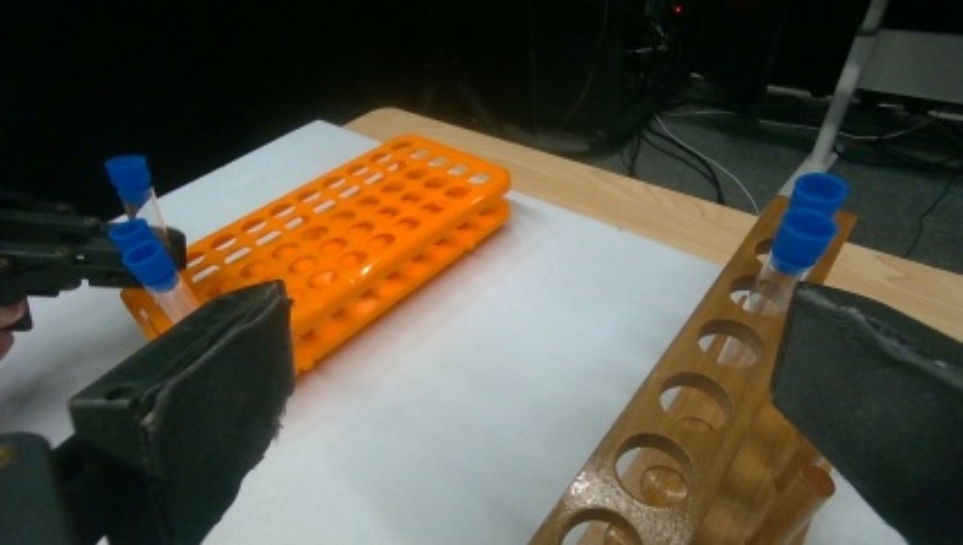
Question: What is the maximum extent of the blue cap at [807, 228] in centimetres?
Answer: It's about 2.2 cm long.

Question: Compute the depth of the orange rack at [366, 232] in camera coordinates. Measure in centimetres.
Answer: Roughly 32.8 cm from the viewpoint.

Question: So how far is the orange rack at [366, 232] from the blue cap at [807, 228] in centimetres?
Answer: approx 24.7 cm

